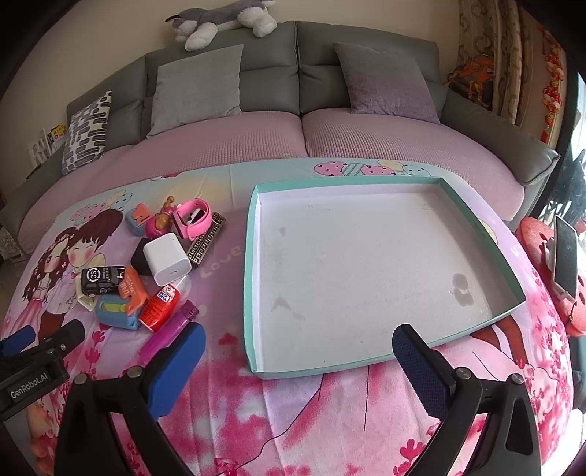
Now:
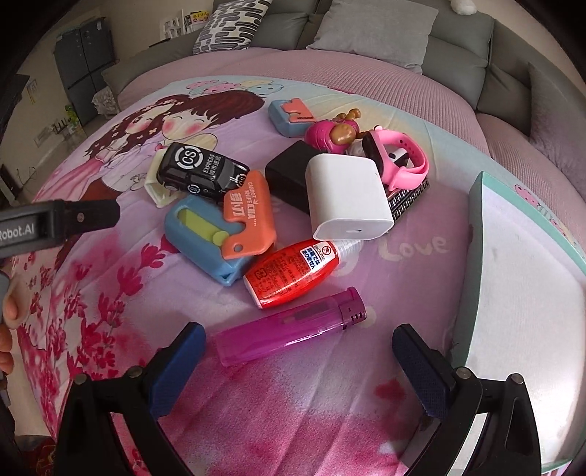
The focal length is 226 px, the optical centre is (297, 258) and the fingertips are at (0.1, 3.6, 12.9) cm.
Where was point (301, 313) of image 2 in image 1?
[168, 323]
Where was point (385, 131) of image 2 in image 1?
[184, 204]
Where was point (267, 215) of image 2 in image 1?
[139, 287]
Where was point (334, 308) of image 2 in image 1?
[181, 314]
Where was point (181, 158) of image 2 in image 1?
[90, 276]
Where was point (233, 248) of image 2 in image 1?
[129, 308]
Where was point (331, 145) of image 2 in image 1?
[158, 232]
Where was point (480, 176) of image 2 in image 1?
[255, 191]
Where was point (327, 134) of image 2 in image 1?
[153, 227]
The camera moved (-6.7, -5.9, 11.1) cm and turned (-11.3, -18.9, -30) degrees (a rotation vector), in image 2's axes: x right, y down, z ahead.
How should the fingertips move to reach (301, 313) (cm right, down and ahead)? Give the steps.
Match in image 1: (168, 323)
Lens distortion: noticeable, but triangulation still works here
Without the rotation = (168, 323) rotated by (11.3, 18.9, 30) degrees = (250, 228)
Disparity in y = 228 - 313 = -85 px
Pixels from centre = 228 - 258 = -30 px
Depth = (focal length * move down - pixels from centre * move ahead) / disparity = (226 * (-5.9) - (-30) * 11.1) / (-85) = (-1333.4 - (-333)) / (-85) = -1000.4 / (-85) = 11.8 cm
Right of the camera = (x - centre x) * depth / focal length = (301 - 297) * 11.8 / 226 = 0.2 cm
Down from the camera = (y - centre y) * depth / focal length = (313 - 258) * 11.8 / 226 = 2.9 cm
Offset = (right, down, depth) - fingertips = (0.2, 2.9, 11.8) - (0.1, 3.6, 12.9) = (0.1, -0.7, -1.1) cm
Between the fingers? maybe
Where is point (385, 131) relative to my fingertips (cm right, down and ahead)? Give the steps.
Match in image 1: (184, 204)
Lens distortion: too large to triangulate
Depth ≈ 14.8 cm
Right of the camera ≈ 7.0 cm
Down from the camera ≈ -10.1 cm
Offset = (right, down, depth) - fingertips = (7.0, -10.1, 14.8) - (0.1, 3.6, 12.9) = (6.9, -13.7, 1.9) cm
Between the fingers? no
